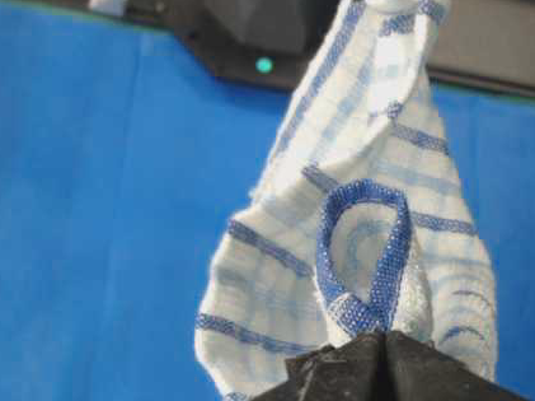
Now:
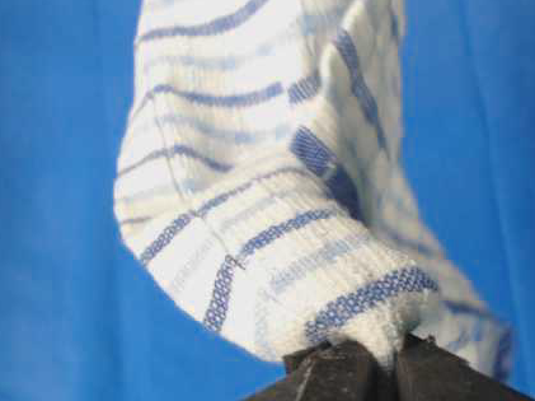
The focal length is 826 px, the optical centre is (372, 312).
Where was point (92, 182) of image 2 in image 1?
[79, 317]
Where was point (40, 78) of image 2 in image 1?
[48, 207]
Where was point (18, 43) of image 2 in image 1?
[34, 171]
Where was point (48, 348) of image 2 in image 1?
out of view
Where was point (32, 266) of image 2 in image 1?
out of view
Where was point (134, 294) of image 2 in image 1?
out of view
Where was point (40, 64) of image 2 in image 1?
[51, 193]
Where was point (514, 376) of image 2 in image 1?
out of view
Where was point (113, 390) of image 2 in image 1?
out of view
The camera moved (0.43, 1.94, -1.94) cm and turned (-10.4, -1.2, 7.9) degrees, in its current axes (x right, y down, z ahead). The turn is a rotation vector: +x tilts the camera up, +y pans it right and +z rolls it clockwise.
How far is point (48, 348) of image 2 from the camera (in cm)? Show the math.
Same point in image 1: out of view, so can't triangulate
Estimated depth: about 53.4 cm
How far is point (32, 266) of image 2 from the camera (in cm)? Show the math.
Same point in image 1: out of view, so can't triangulate
Estimated depth: about 54.5 cm
